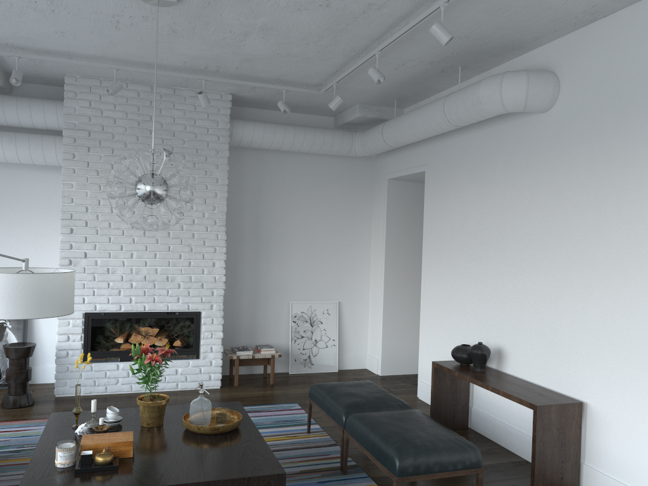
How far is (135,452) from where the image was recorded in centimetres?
321

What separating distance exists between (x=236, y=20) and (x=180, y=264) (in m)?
2.79

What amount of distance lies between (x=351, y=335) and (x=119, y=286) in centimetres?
297

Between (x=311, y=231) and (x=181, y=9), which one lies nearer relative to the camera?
(x=181, y=9)

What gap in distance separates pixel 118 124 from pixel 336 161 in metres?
2.67

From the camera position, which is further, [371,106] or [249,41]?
[371,106]

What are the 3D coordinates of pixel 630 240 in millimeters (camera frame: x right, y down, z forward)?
(1931, -14, 3534)

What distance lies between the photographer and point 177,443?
11.0 feet

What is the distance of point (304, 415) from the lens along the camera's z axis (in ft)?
17.2

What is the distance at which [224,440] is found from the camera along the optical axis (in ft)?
11.3

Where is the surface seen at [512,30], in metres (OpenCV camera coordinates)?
(1.37, -1.54, 4.07)

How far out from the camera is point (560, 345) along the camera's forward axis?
13.4 ft

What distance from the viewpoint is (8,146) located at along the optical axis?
552 centimetres

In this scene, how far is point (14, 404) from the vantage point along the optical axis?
17.0 feet

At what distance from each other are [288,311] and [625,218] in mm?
4261

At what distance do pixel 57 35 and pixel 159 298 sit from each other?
2676 mm

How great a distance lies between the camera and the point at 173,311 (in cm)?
596

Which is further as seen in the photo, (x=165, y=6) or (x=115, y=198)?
(x=165, y=6)

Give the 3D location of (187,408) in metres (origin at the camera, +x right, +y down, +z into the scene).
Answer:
(-0.99, 1.20, 4.07)

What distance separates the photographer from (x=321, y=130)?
6611mm

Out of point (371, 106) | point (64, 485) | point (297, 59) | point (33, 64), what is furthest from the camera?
point (371, 106)

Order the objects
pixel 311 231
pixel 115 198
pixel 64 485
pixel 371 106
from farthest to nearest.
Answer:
pixel 311 231 → pixel 371 106 → pixel 115 198 → pixel 64 485

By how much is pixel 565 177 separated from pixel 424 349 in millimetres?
2555
